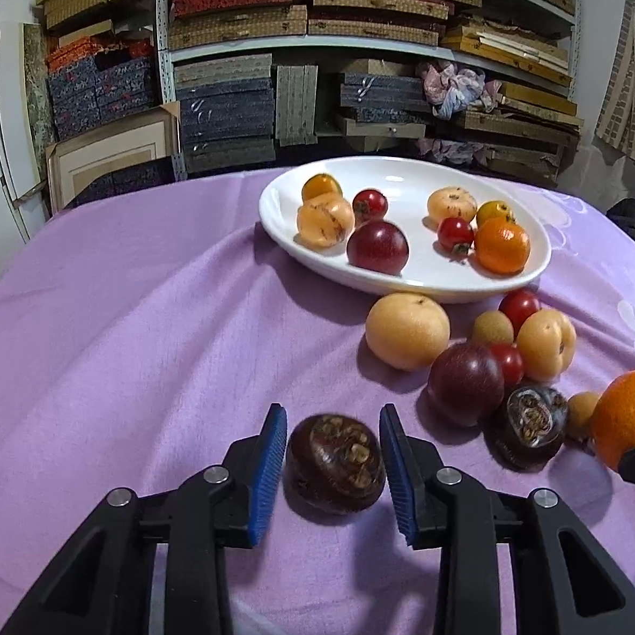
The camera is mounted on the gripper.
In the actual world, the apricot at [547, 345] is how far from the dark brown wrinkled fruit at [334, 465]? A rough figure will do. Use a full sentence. The distance from the apricot at [547, 345] to the dark brown wrinkled fruit at [334, 465] is 5 inches.
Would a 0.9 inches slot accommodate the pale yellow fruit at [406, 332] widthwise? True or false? false
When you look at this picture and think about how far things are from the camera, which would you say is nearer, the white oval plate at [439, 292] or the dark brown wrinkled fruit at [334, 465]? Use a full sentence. Between the dark brown wrinkled fruit at [334, 465] and the white oval plate at [439, 292], the nearer to the camera turns out to be the dark brown wrinkled fruit.
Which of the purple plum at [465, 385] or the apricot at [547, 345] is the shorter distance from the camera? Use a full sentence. The nearer to the camera, of the purple plum at [465, 385] and the apricot at [547, 345], is the purple plum.
